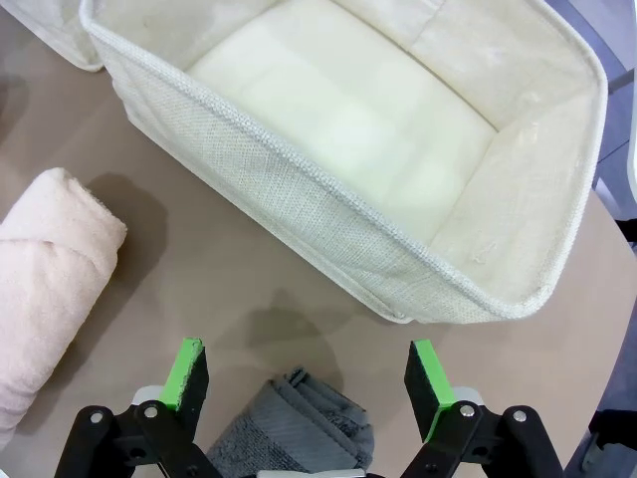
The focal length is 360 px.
how far away is the surface at (363,169) from the camera in this shot Approx. 26.7 centimetres
Give me the direct distance from the grey towel at pixel (293,424) to the pink towel at pixel (45,289). Approx. 15.3 centimetres
Checking: how far is the grey towel at pixel (293,424) from my camera right now? Approx. 17.3 centimetres
Let me know the depth of the surface at (354,452). Approx. 16.9 centimetres
In terms of distance from the camera, by what margin does the surface at (323,377) exceed the surface at (143,66)? Approx. 11.1 centimetres
What's the distance between the surface at (272,220) and the surface at (354,452)? Approx. 14.5 centimetres
Work out which of the pink towel at pixel (45,289) and the surface at (609,322) is closer to the camera. The pink towel at pixel (45,289)
